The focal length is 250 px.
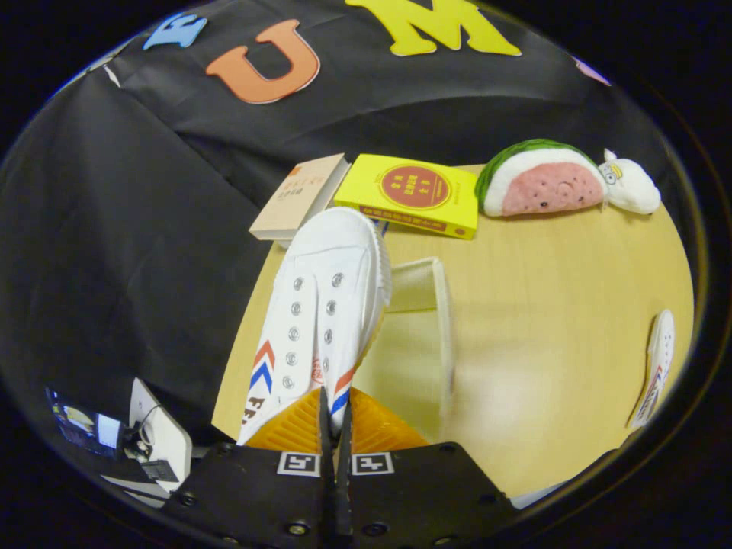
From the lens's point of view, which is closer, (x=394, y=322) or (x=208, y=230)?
(x=394, y=322)

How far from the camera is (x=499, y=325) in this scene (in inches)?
12.91

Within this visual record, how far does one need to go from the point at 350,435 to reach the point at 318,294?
97mm

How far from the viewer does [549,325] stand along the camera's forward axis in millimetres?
291

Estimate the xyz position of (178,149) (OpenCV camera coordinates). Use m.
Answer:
(-0.684, -0.552, 0.592)

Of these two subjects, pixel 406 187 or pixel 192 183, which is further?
pixel 192 183

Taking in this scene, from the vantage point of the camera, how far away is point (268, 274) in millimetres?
606

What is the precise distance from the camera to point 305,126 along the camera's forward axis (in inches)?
23.76

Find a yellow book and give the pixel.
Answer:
(413,194)

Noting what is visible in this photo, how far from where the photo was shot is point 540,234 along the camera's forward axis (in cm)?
38.1

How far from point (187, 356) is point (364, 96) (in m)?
1.179

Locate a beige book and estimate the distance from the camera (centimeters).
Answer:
[299, 196], 52.0 centimeters

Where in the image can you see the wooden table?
(556, 319)

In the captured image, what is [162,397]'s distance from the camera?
1.943 ft

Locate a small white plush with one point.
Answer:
[632, 187]

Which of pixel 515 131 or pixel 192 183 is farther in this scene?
pixel 192 183

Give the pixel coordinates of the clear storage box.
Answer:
(435,319)

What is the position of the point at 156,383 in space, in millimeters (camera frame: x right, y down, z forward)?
(-798, 491, 588)

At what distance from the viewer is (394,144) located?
61.9 centimetres

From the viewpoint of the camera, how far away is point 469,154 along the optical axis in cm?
58.5

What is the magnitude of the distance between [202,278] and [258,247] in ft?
0.961

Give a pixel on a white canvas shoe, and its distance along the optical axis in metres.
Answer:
[321,305], 0.146 metres

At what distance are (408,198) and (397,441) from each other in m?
0.439
